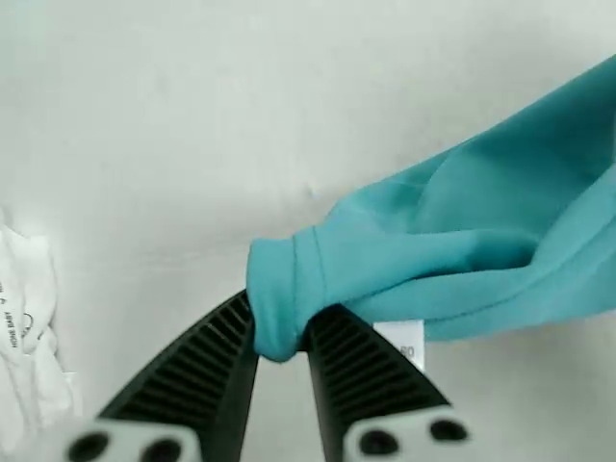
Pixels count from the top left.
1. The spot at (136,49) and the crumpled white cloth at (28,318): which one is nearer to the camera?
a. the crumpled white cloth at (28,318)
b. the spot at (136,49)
a. the crumpled white cloth at (28,318)
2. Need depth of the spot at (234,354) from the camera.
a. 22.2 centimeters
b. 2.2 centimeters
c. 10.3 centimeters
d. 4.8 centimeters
c. 10.3 centimeters
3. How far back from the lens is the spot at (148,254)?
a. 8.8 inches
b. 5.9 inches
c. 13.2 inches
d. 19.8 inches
c. 13.2 inches
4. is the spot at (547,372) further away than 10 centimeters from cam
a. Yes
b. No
a. Yes
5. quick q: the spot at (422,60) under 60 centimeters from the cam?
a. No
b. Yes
b. Yes
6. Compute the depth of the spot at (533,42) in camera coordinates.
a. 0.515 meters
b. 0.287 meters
b. 0.287 meters
